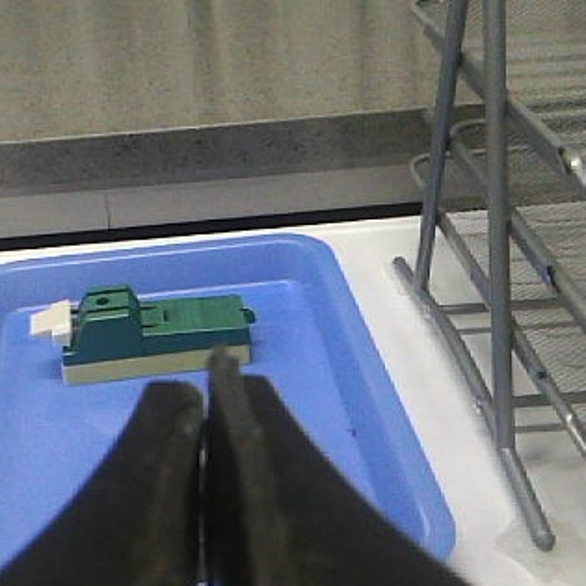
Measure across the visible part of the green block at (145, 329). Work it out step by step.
Actual size ≈ 12.0 cm
Endpoints: (70, 339), (253, 317)
Size in the image = √((253 − 70)² + (339 − 317)²) = 184 px
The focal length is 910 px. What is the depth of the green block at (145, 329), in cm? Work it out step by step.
Depth = focal length × actual size ÷ size in the image = 910 × 12.0 ÷ 184 = 59.3 cm
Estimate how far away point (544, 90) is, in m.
0.539
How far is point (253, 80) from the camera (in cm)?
82.4
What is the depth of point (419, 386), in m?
0.560
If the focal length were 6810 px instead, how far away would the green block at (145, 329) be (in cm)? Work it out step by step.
Depth = focal length × actual size ÷ size in the image = 6810 × 12.0 ÷ 184 = 444.1 cm
